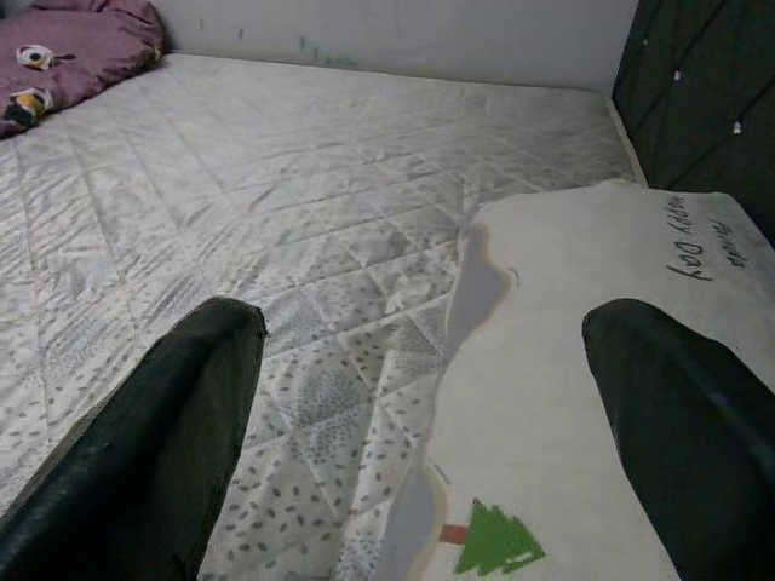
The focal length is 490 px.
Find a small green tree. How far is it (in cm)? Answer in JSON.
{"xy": [495, 538], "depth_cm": 27.1}
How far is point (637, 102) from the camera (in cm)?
98.3
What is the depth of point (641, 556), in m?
0.24
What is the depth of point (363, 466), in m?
0.45
